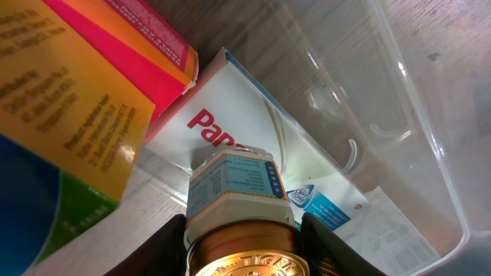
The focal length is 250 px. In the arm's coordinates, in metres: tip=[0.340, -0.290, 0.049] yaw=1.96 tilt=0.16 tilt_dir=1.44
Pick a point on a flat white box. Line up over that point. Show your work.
Flat white box: at (253, 115)
Going straight down, the gripper lands at: (230, 144)
Gap right in the image ≈ 0.009 m
Gap up in the image ≈ 0.032 m
Image right, in the arm's axes = (cos(yaw), sin(yaw)) = (cos(1.96), sin(1.96)) = (-0.379, 0.925)
Image up, in the arm's axes = (-sin(yaw), cos(yaw)) = (-0.925, -0.379)
Move = gap right × image right + gap up × image up = 0.009 × (-0.379, 0.925) + 0.032 × (-0.925, -0.379) = (-0.033, -0.004) m
New position = tip + move = (0.340, -0.290) + (-0.033, -0.004) = (0.307, -0.294) m
Length of the move = √((-0.033)² + (-0.004)²) = 0.033 m
Already lined up (within 0.02 m)? 0.033 ≥ 0.02, so no
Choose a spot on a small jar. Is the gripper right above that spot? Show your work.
Small jar: at (239, 188)
Going straight down, the gripper lands at: (230, 144)
Gap right in the image ≈ -0.001 m
Gap up in the image ≈ 0.017 m, ignoring height (the point only appears below the landing spot because of the viewpoint)
Image right, in the arm's axes = (cos(yaw), sin(yaw)) = (cos(1.96), sin(1.96)) = (-0.379, 0.925)
Image up, in the arm's axes = (-sin(yaw), cos(yaw)) = (-0.925, -0.379)
Move = gap right × image right + gap up × image up = -0.001 × (-0.379, 0.925) + 0.017 × (-0.925, -0.379) = (-0.015, -0.007) m
New position = tip + move = (0.340, -0.290) + (-0.015, -0.007) = (0.325, -0.297) m
Length of the move = √((-0.015)² + (-0.007)²) = 0.017 m
Lined up (within 0.02 m)? 0.017 < 0.02, so yes
